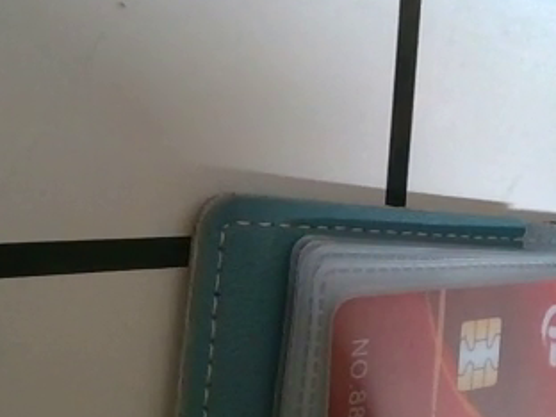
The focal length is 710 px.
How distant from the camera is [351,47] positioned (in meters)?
0.10

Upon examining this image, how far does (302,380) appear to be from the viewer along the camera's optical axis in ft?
0.30

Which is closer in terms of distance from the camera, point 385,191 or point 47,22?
point 47,22

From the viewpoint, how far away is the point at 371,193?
0.10m

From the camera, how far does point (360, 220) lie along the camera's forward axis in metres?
0.10

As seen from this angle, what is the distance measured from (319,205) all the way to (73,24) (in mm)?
37

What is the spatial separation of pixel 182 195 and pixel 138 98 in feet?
0.04

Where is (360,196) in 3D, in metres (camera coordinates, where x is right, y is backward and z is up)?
(0.012, -0.103, 0.002)

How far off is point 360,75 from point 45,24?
0.04m

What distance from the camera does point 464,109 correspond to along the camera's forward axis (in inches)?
4.34

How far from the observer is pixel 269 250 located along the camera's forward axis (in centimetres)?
9.2

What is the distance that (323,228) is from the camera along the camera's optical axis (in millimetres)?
96

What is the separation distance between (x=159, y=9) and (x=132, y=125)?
0.046ft

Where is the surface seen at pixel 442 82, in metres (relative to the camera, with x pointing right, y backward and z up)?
(0.026, -0.108, 0.020)

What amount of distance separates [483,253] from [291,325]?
0.03 metres

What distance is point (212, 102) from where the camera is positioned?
9.1 cm

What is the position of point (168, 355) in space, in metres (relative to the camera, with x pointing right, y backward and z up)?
(-0.014, -0.093, -0.019)

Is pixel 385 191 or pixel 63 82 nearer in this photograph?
pixel 63 82

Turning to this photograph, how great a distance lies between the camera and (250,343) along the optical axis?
3.59 inches

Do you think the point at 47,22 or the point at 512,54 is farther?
the point at 512,54
